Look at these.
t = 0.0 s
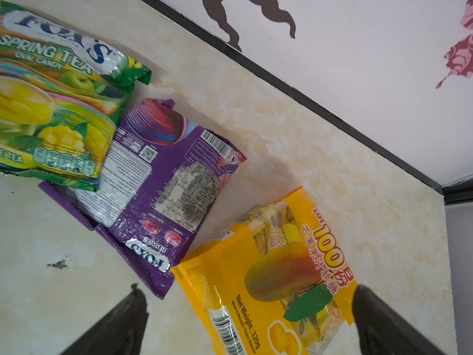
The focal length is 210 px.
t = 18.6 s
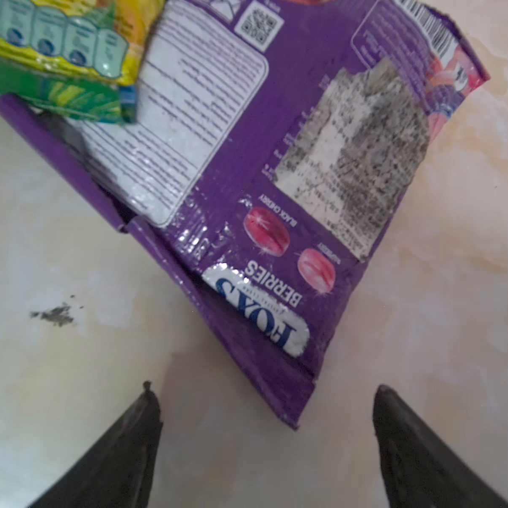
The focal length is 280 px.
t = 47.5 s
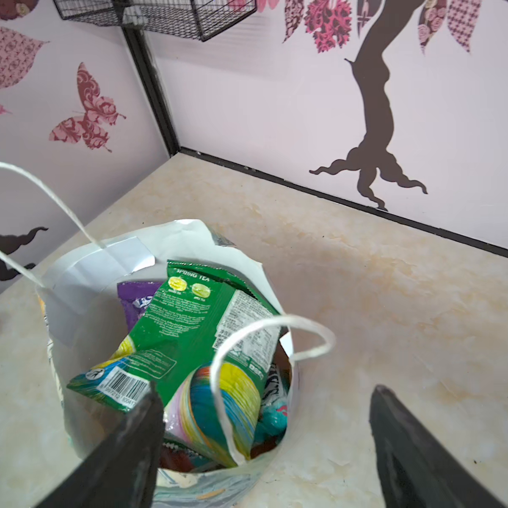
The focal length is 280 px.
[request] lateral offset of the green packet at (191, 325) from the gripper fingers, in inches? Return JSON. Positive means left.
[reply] {"left_in": 2.3}
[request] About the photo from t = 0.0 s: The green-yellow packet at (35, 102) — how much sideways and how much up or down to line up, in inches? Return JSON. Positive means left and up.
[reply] {"left_in": 6.6, "up_in": 2.4}
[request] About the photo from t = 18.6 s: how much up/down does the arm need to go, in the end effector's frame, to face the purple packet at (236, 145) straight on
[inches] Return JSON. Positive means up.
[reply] {"up_in": 2.8}
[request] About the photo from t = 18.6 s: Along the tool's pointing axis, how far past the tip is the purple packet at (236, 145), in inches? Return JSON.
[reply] {"estimate_in": 1.3}
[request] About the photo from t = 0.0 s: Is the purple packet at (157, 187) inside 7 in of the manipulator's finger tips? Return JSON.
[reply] {"estimate": true}
